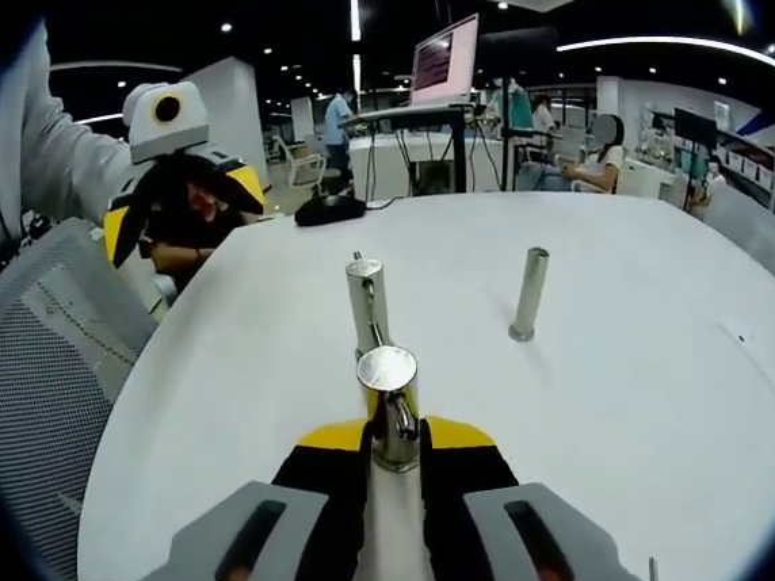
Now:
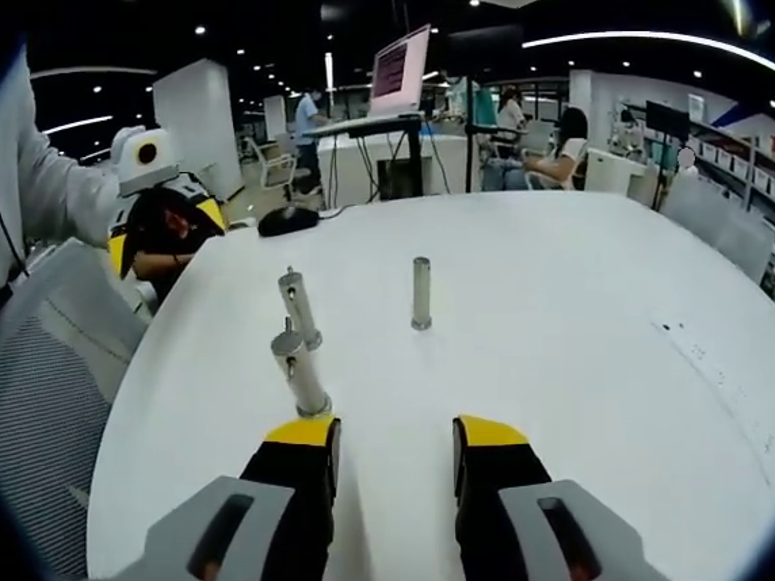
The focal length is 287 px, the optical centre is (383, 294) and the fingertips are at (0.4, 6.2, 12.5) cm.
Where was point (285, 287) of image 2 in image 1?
[356, 278]
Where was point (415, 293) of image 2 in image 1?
[522, 294]
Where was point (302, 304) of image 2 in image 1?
[379, 302]
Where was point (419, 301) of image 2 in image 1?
[525, 304]
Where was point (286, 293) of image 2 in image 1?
[359, 286]
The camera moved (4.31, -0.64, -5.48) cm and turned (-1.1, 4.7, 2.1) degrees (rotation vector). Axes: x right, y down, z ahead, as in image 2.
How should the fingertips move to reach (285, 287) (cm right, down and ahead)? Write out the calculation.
In image 1: (356, 278)
Lens distortion: too large to triangulate
Estimated depth ≈ 20.0 cm
Right of the camera ≈ -7.2 cm
Down from the camera ≈ -0.5 cm
Offset = (right, down, depth) − fingertips = (-7.2, -0.5, 20.0) − (0.4, 6.2, 12.5) = (-7.6, -6.7, 7.5) cm
If I closed now, would that point be between the fingertips? no
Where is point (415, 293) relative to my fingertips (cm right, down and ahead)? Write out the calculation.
In image 1: (522, 294)
Lens distortion: too large to triangulate
Estimated depth ≈ 23.0 cm
Right of the camera = (x − centre x) × depth ÷ focal length = (415 − 383) × 23.0 ÷ 287 = 2.6 cm
Down from the camera = (y − centre y) × depth ÷ focal length = (293 − 294) × 23.0 ÷ 287 = -0.1 cm
Offset = (right, down, depth) − fingertips = (2.6, -0.1, 23.0) − (0.4, 6.2, 12.5) = (2.2, -6.3, 10.5) cm
If I closed now, would that point be between the fingertips? no
